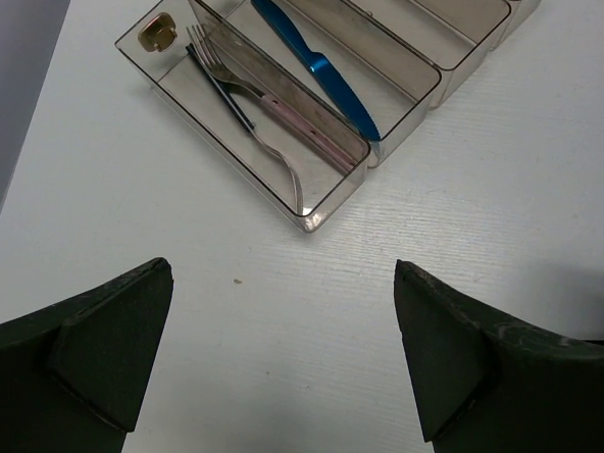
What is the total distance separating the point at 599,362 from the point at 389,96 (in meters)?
0.348

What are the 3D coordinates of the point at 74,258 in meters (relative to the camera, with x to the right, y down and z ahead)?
(-0.212, 0.030, 0.368)

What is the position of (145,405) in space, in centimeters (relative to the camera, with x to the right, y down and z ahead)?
(-13.1, 15.0, 33.2)

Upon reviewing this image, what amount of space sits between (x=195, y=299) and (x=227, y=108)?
0.181 meters

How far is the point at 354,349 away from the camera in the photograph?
323mm

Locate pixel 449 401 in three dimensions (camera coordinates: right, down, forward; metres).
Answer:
(0.035, 0.041, 0.095)

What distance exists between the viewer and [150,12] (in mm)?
342

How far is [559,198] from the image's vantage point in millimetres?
331

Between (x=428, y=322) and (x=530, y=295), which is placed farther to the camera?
(x=530, y=295)

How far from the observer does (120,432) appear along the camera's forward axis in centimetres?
10.9

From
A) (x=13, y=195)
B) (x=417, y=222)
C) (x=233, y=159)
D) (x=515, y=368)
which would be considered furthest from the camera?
(x=13, y=195)

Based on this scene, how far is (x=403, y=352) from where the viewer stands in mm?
319

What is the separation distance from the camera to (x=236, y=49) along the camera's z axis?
36.2cm

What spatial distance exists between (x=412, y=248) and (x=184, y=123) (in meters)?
0.243

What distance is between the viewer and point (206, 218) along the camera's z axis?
0.362 m

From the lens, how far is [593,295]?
312 mm

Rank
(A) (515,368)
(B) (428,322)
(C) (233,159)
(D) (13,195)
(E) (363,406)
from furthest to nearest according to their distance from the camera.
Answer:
(D) (13,195) > (C) (233,159) > (E) (363,406) > (B) (428,322) > (A) (515,368)

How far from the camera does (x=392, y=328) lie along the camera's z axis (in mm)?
324

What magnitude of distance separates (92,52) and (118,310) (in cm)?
41.2

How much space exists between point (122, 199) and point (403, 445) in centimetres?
32.1

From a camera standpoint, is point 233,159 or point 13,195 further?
point 13,195

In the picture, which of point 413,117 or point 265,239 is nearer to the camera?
point 413,117

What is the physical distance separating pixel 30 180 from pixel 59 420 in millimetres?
392
